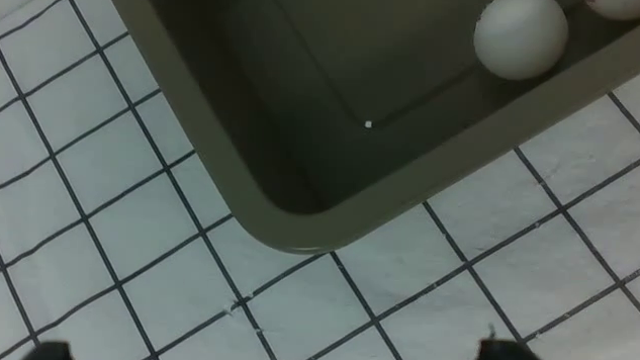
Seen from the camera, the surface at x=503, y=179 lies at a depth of 42.4 centimeters.
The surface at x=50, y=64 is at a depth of 47.5 centimeters.
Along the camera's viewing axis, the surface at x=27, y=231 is 44.7 centimeters out.
